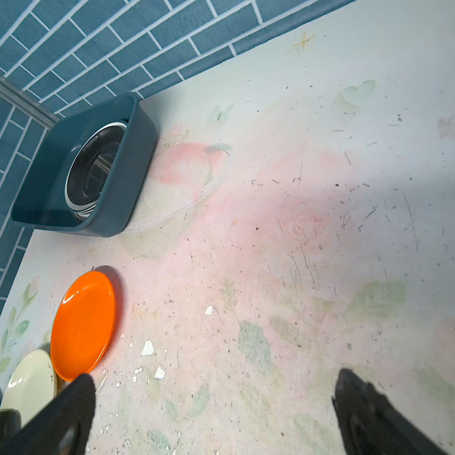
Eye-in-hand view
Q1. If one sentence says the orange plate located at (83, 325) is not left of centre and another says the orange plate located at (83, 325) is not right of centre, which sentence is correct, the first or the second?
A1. the second

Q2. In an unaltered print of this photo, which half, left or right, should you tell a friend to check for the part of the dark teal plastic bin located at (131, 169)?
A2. left

